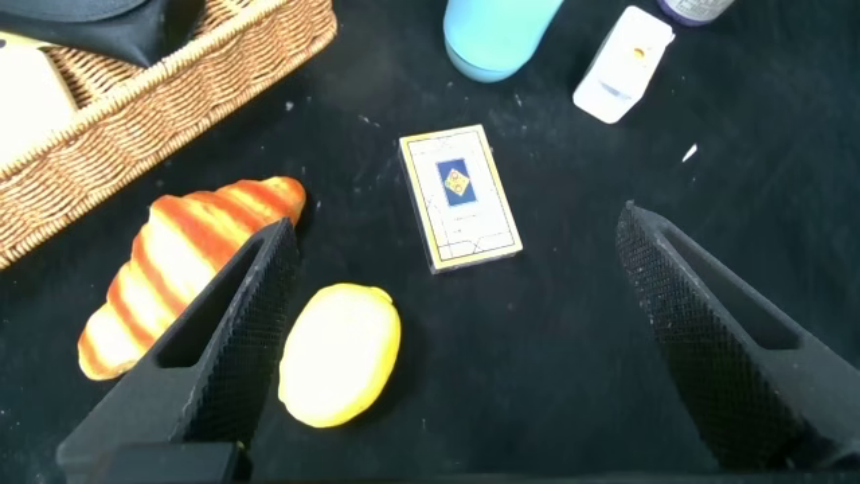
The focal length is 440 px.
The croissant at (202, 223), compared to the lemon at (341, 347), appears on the left side in the image.
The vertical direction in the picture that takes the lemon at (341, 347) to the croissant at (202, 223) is up.
